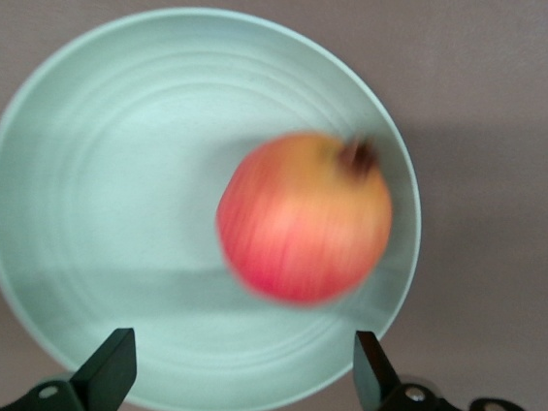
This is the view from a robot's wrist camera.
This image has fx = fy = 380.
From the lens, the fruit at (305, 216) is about 156 mm away.
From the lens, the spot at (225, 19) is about 175 mm away.
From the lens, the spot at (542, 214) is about 223 mm away.
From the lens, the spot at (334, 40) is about 195 mm away.
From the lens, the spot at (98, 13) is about 190 mm away.
